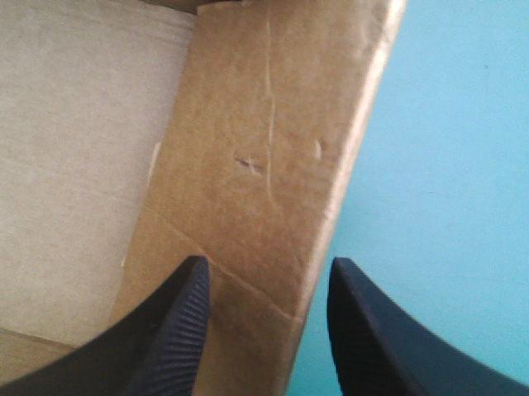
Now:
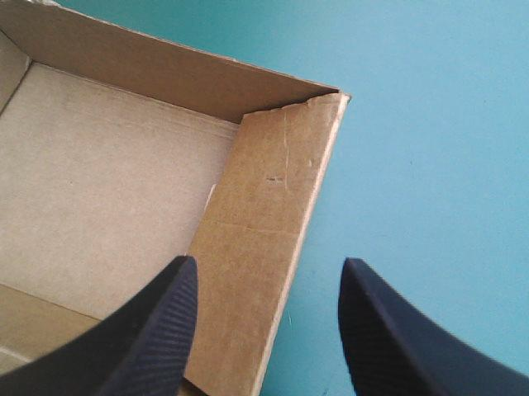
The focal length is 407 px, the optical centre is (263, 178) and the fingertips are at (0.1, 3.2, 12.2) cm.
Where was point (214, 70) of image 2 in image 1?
out of view
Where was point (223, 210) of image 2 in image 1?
[171, 200]
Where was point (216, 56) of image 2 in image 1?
out of view
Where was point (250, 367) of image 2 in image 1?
out of view
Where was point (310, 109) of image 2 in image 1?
[319, 6]
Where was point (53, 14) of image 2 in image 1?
out of view
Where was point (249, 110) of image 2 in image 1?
[207, 0]
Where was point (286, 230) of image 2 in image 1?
[270, 297]
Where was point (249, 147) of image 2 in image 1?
[206, 79]
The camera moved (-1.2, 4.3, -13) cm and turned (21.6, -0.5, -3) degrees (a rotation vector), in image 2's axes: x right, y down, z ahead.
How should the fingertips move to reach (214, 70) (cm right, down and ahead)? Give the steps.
Same point in image 1: out of view, so can't triangulate
Depth ~ 26.8 cm
Right of the camera = (x - centre x) * depth / focal length = (214 - 263) * 26.8 / 407 = -3.2 cm
Down from the camera = (y - centre y) * depth / focal length = (70 - 178) * 26.8 / 407 = -7.1 cm
Offset = (right, down, depth) - fingertips = (-3.2, -7.1, 26.8) - (0.1, 3.2, 12.2) = (-3.3, -10.3, 14.6) cm
Would closing now pinch that exact spot? no
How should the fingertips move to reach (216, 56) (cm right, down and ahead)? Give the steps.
Same point in image 1: out of view, so can't triangulate
Depth ~ 25.1 cm
Right of the camera = (x - centre x) * depth / focal length = (216 - 263) * 25.1 / 407 = -2.9 cm
Down from the camera = (y - centre y) * depth / focal length = (56 - 178) * 25.1 / 407 = -7.5 cm
Offset = (right, down, depth) - fingertips = (-2.9, -7.5, 25.1) - (0.1, 3.2, 12.2) = (-3.0, -10.7, 12.9) cm
Would closing now pinch that exact spot? no
